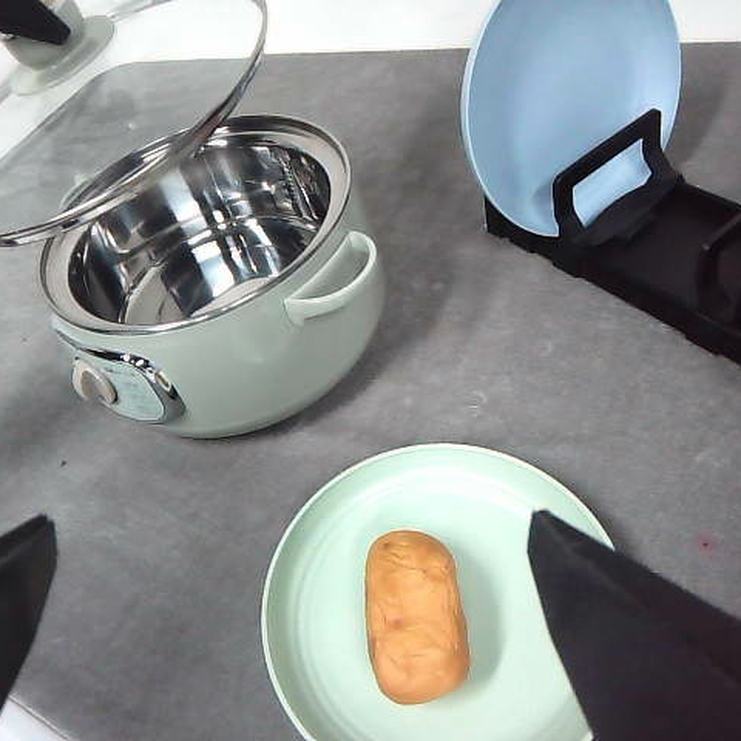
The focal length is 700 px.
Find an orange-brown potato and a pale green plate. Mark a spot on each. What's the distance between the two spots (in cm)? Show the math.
Orange-brown potato: at (417, 616), depth ≈ 35.5 cm
Pale green plate: at (326, 573), depth ≈ 43.2 cm
Difference across the image ≈ 4.2 cm
Depth difference = 43.2 − 35.5 = 7.7 cm
Distance = √(difference across the image² + depth difference²) = √(4.2² + 7.7²) = 8.8 cm
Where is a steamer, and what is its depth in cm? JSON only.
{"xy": [250, 355], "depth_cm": 45.0}
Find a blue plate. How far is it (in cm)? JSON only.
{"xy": [573, 108], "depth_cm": 53.5}
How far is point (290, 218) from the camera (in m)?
0.582
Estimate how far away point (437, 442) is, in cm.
48.1
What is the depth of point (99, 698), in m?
0.433
